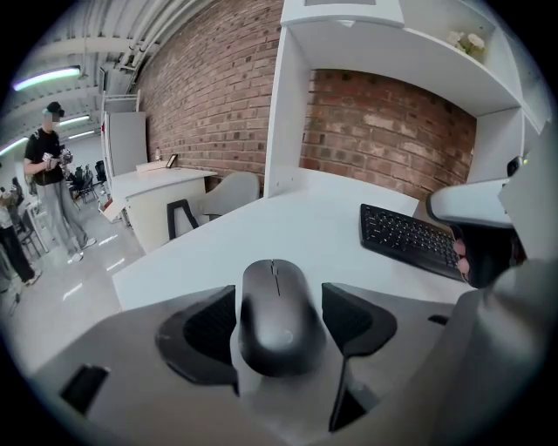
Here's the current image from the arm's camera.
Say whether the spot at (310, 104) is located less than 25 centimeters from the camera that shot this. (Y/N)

N

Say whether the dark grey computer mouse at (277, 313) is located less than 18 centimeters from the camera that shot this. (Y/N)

Y

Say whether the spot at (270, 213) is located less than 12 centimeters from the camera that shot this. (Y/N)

N

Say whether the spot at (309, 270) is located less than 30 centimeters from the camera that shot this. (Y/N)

Y

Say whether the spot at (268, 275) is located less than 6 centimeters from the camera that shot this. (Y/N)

N

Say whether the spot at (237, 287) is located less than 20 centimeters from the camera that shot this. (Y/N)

Y

